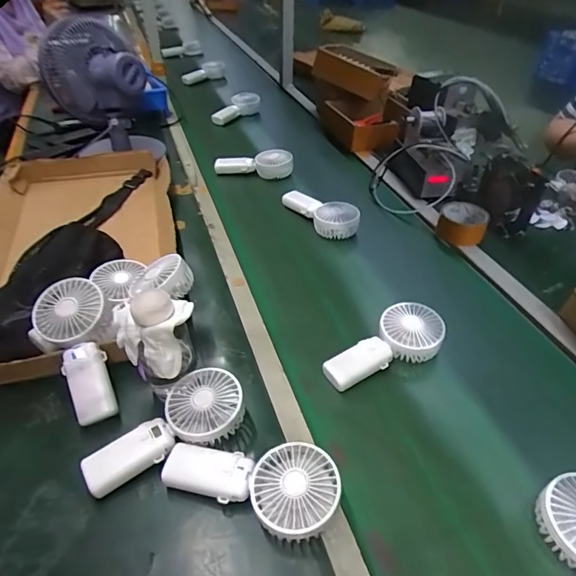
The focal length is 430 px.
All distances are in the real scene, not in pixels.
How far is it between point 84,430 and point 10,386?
13.4 cm

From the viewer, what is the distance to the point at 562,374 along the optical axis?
0.57 m

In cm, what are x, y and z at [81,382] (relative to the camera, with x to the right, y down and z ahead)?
(-24.6, 11.3, 51.3)

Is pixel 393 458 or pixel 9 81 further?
pixel 9 81

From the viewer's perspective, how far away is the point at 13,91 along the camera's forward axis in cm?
127.0

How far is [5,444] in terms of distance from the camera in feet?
1.61

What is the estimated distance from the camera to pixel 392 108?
121.3 centimetres

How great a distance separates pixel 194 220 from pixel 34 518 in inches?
21.78

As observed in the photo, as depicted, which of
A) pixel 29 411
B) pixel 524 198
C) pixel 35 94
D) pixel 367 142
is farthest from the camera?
pixel 35 94

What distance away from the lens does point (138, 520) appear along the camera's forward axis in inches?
17.10

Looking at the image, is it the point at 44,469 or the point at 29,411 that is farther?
the point at 29,411

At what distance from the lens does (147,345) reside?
0.47m

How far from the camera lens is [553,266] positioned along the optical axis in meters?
0.79

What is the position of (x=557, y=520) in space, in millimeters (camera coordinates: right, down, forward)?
(261, 225, 416)

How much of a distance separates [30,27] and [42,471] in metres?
1.55

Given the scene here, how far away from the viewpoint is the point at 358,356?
577 millimetres

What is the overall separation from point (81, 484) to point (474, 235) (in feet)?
2.36

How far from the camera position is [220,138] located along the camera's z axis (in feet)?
4.67

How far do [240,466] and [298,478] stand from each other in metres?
0.06

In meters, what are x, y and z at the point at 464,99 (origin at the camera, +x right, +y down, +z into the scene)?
(0.447, -0.477, 1.087)

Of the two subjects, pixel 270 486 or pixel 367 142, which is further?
pixel 367 142

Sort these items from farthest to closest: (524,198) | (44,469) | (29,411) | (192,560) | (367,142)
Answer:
1. (367,142)
2. (524,198)
3. (29,411)
4. (44,469)
5. (192,560)

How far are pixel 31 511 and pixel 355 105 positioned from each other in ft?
3.76
